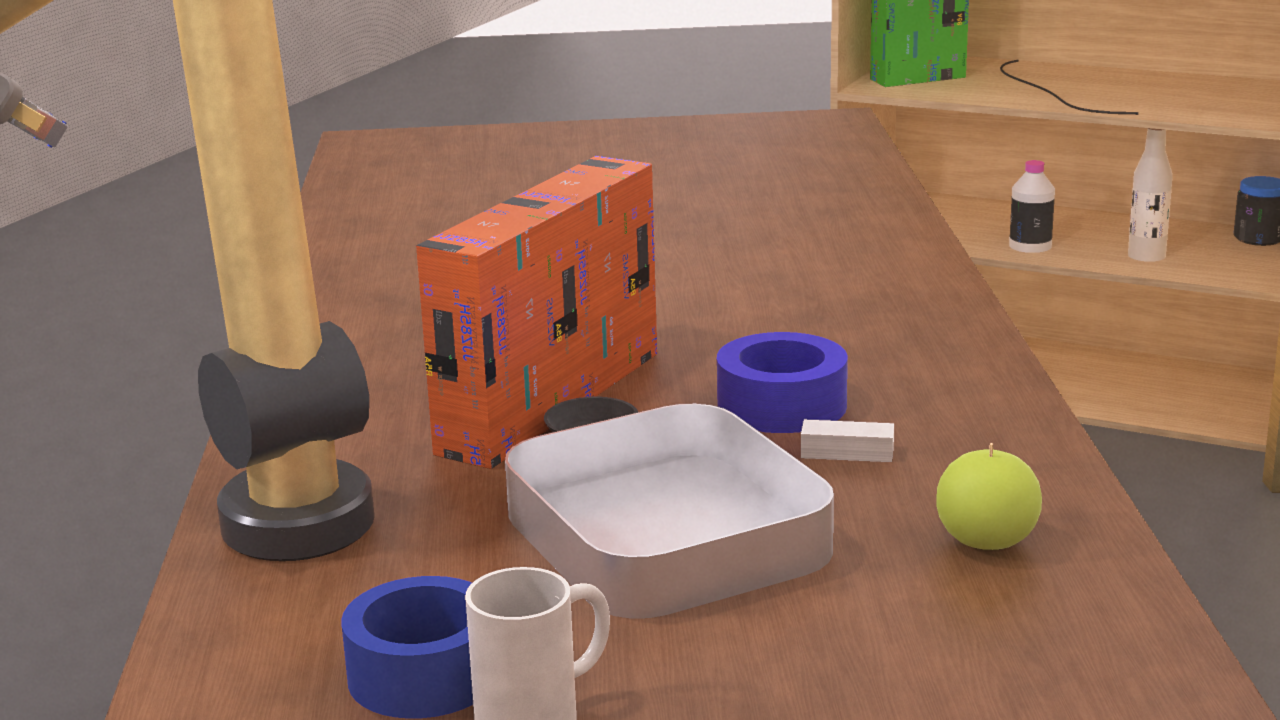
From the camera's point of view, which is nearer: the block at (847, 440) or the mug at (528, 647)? The mug is in front.
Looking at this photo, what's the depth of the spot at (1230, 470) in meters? That's 2.9 meters.
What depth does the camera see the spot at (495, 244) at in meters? Around 1.5 meters.
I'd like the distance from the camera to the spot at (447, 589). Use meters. Somewhere near 1.3 meters.
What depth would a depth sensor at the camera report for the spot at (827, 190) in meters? Around 2.2 meters.
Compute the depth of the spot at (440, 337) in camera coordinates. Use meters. It's roughly 1.5 meters from the lens.
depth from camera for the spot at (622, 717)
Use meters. The depth is 1.2 meters.
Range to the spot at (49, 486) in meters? I'd say 3.0 meters.
